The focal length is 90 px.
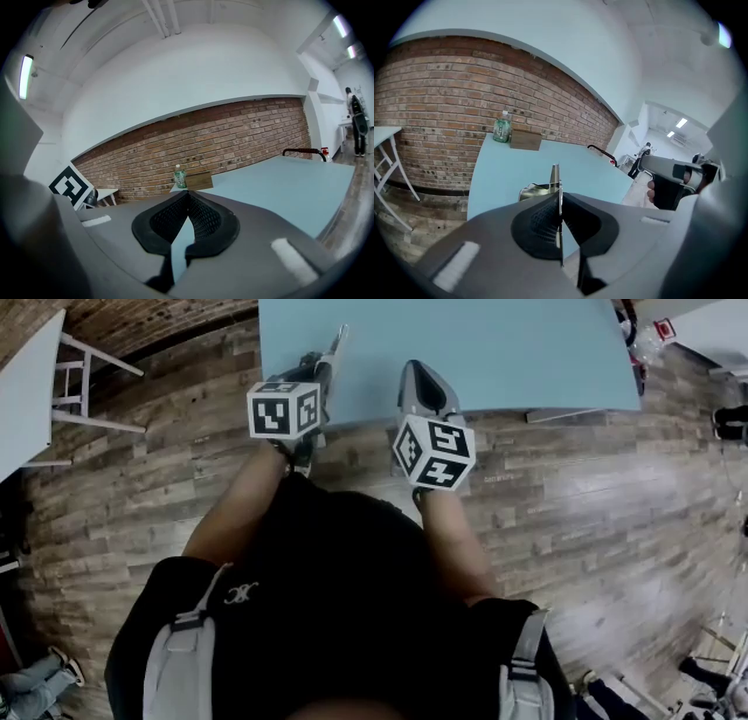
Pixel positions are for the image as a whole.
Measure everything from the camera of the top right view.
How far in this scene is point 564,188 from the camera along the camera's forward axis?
0.366 metres

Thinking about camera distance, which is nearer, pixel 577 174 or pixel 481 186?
pixel 481 186

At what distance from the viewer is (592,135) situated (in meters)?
1.307

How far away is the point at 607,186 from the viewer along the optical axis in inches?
19.24

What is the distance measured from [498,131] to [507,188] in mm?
374

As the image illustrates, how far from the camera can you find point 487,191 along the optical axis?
210 mm

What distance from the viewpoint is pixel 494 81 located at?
1.387 ft

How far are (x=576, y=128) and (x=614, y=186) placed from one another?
0.761 meters

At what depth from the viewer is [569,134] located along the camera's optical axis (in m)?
1.032

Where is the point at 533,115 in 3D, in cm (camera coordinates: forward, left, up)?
(70.8, 23.1, 28.7)

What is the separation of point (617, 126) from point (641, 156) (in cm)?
180.0

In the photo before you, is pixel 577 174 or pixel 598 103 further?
pixel 598 103

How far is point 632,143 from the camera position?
127.61 inches

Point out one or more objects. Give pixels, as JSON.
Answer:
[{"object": "red brick wall", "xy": [445, 88]}]

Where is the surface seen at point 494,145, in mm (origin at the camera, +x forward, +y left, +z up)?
(445, 387, 22)

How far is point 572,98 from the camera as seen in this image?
0.826 m

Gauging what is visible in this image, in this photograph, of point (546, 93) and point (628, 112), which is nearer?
point (546, 93)

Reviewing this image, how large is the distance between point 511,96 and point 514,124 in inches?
8.40
